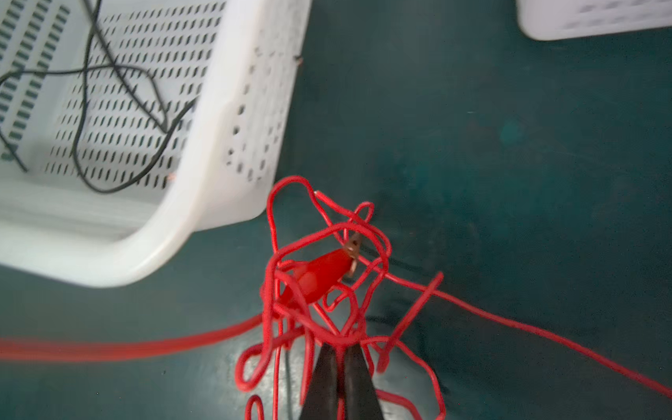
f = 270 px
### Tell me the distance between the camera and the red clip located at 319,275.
11.9 cm

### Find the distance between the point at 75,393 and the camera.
21.2 cm

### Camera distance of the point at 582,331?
13.3 cm

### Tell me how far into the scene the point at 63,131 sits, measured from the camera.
26.9 cm

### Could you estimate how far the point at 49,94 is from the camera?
27.6 cm

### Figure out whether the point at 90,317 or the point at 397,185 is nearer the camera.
the point at 397,185

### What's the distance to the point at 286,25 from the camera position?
16.4 cm

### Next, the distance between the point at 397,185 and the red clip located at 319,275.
8.4 cm

